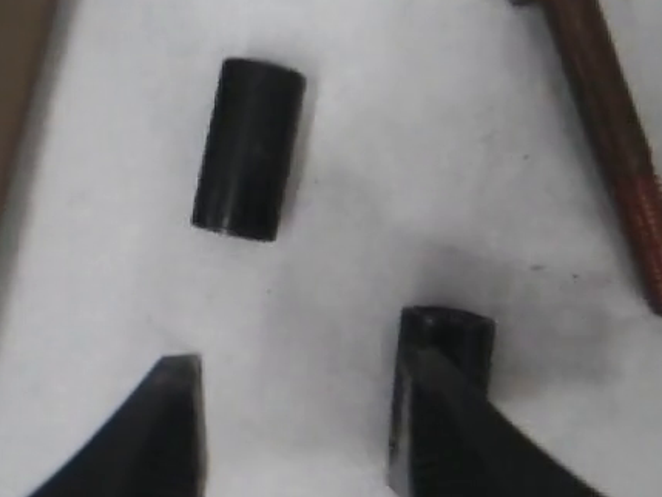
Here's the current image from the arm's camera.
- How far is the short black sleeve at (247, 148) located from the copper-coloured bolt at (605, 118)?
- 6.6 centimetres
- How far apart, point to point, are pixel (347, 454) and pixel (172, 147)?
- 7.3 centimetres
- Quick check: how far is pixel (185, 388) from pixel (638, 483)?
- 9.7 centimetres
